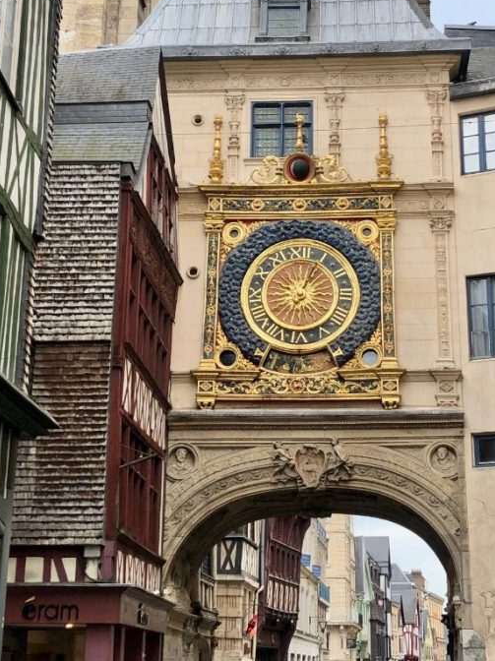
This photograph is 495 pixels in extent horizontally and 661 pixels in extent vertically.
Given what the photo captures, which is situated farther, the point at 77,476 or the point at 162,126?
the point at 162,126

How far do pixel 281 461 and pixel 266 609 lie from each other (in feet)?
61.9

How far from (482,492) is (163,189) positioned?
24.6 feet

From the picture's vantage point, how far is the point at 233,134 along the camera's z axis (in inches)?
881

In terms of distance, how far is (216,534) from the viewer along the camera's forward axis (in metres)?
23.1

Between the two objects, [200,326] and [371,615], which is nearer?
[200,326]

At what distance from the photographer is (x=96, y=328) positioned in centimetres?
1594

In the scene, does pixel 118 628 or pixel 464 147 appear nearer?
pixel 118 628

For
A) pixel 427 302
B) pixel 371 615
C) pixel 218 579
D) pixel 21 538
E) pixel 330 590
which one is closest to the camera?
pixel 21 538

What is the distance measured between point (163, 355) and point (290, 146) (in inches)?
193

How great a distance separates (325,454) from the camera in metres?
20.8

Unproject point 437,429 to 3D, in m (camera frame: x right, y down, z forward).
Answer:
(3.31, 1.72, 20.64)

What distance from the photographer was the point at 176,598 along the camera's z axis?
21526 mm

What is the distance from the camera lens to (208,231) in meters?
21.9

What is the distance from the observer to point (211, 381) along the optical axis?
21248 millimetres

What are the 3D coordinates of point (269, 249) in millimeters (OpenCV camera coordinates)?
(400, -1501, 21807)

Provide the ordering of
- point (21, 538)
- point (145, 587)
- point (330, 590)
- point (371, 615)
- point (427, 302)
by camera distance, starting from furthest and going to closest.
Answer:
point (371, 615) → point (330, 590) → point (427, 302) → point (145, 587) → point (21, 538)

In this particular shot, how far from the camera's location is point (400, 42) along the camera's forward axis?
2243 cm

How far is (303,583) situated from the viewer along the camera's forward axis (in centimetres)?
4978

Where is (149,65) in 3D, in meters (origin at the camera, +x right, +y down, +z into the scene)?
(-1.64, -4.41, 19.51)

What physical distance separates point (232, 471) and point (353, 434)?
7.32 feet

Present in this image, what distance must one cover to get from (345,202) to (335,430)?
4.25 m

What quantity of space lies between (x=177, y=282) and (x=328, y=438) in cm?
384
